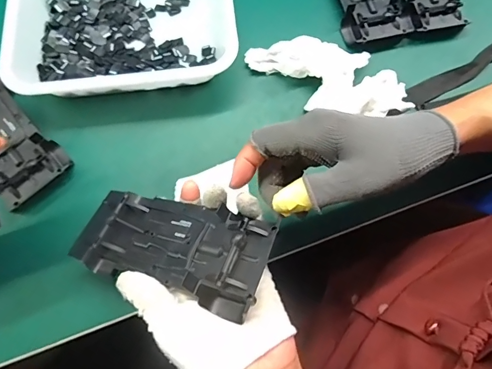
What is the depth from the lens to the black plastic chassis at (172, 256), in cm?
32.3
